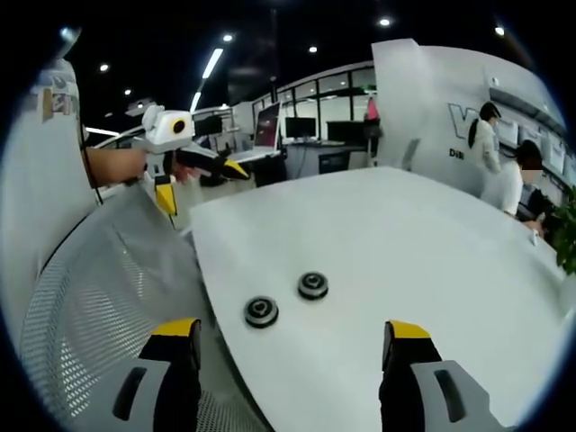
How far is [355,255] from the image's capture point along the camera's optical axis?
333mm

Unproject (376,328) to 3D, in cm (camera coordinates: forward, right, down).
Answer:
(20.0, 10.9, 12.6)

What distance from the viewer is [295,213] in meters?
0.495

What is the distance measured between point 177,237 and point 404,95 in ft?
7.911

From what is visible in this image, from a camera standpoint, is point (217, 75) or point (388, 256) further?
point (217, 75)

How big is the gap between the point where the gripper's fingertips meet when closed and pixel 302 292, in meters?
0.126

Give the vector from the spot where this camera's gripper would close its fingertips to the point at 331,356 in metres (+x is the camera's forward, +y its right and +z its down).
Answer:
(0.049, 0.042, 0.082)

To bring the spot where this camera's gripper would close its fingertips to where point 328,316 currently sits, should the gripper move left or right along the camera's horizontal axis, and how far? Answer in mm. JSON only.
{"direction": "right", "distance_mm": 45}

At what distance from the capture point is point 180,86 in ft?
8.265

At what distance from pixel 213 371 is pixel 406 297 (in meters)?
0.284

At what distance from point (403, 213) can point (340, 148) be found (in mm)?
1847

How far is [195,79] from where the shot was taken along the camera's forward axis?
2.466m

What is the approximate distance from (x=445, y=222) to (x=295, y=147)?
6.690 ft

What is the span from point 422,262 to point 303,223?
276mm

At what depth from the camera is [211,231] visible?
0.429 meters

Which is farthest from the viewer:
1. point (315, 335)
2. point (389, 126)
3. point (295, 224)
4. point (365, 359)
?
point (389, 126)

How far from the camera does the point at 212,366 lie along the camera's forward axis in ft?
0.574

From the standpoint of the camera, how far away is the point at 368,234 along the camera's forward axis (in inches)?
15.48

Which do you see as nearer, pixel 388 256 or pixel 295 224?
pixel 388 256

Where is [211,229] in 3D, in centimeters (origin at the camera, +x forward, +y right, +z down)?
(44.2, -19.3, 0.2)

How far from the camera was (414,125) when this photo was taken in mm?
1512

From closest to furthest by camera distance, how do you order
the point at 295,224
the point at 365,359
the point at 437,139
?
the point at 365,359 → the point at 295,224 → the point at 437,139

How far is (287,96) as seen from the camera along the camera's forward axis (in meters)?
3.822

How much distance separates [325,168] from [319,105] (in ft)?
7.138

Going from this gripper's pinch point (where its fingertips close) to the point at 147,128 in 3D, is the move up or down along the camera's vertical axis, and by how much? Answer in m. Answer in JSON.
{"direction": "up", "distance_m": 0.215}

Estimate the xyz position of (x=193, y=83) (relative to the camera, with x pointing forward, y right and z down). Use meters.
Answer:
(2.559, -1.912, -2.856)

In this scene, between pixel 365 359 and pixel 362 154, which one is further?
pixel 362 154
